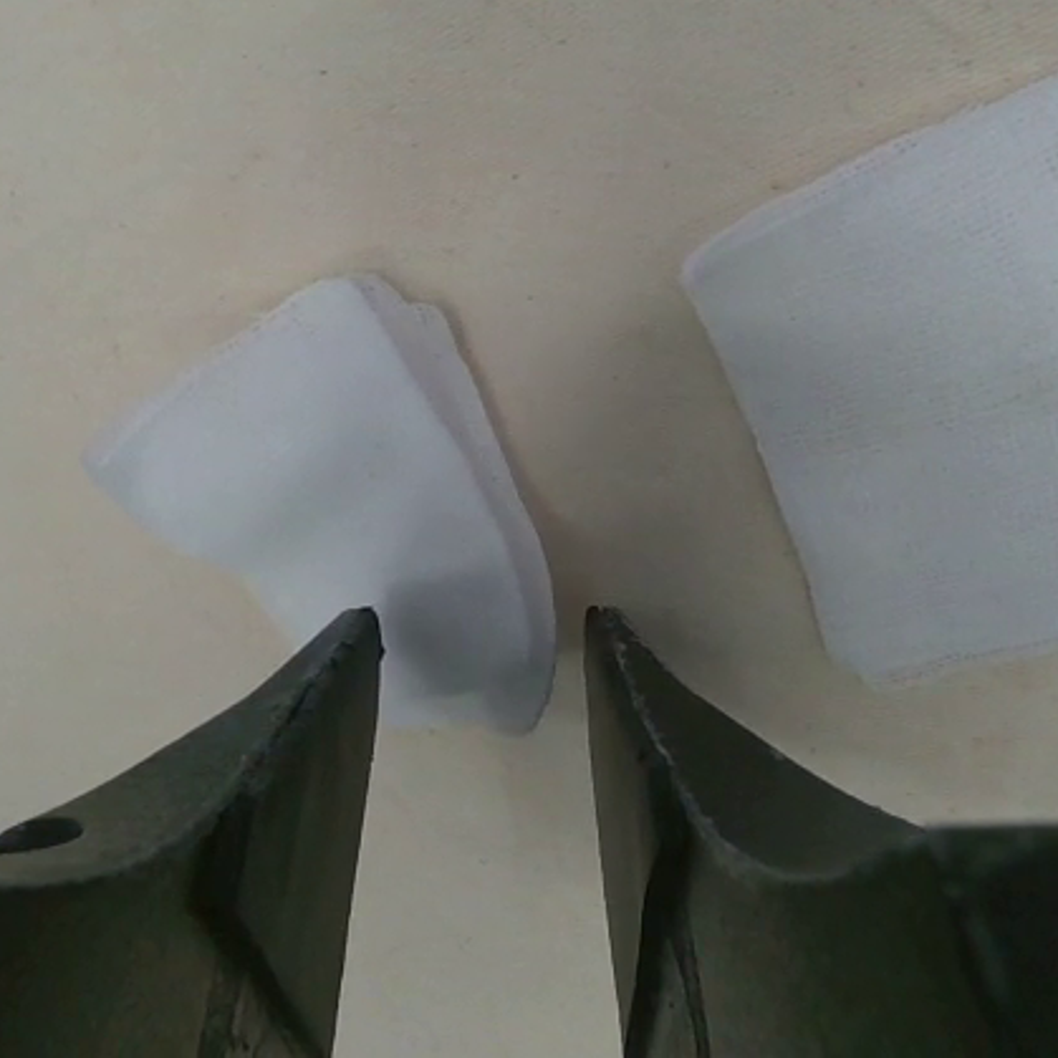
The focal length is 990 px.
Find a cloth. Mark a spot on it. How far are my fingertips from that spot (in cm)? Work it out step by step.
Where the fingertips would meet: at (484, 623), depth: about 14.8 cm
Cloth: at (930, 324), depth: about 11.7 cm
Ahead = object depth - fingertip depth = 11.7 - 14.8 = -3.1 cm
Right of the fingertips: about 5.5 cm
Down from the fingertips: about -4.1 cm
Distance = sqrt(ahead^2 + right^2 + down^2) = sqrt((-3.1)^2 + 5.5^2 + (-4.1)^2) = 7.5 cm
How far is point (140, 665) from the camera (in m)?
0.19
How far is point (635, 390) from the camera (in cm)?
13.5
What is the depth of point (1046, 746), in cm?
13.2
